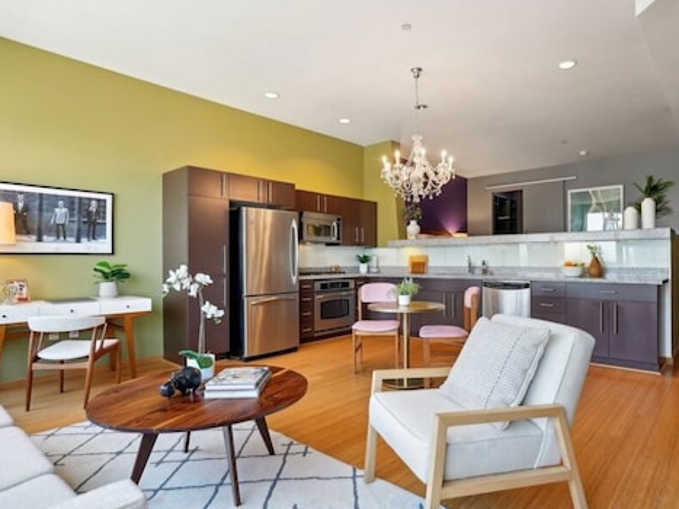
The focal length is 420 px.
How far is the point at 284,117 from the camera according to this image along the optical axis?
577 centimetres

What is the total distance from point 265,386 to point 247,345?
2620mm

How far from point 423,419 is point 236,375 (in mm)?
1015

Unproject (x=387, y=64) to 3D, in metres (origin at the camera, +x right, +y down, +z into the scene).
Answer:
(0.48, -1.83, 4.08)

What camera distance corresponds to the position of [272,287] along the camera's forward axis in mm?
5021

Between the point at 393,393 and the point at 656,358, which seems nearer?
the point at 393,393

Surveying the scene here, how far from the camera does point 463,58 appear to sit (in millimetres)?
3895

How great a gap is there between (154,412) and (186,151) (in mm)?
3782

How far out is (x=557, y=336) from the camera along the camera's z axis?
179 centimetres

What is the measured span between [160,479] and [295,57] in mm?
3536

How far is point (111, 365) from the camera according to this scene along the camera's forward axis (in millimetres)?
4495

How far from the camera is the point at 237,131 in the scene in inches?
217

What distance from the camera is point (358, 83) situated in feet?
15.0

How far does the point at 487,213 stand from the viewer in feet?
29.2

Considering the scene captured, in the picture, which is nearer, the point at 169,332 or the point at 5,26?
the point at 5,26

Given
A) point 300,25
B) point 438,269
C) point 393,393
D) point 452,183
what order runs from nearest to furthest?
point 393,393, point 300,25, point 438,269, point 452,183

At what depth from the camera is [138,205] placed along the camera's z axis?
4757 millimetres

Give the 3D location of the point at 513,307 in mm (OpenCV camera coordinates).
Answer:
(2024, 613, 4683)

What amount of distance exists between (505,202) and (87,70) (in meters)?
7.55

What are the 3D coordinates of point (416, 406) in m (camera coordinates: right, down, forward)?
(0.36, 0.70, 1.92)

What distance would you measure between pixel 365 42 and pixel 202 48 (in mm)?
1486

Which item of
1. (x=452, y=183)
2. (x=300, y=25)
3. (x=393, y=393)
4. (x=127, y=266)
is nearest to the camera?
(x=393, y=393)
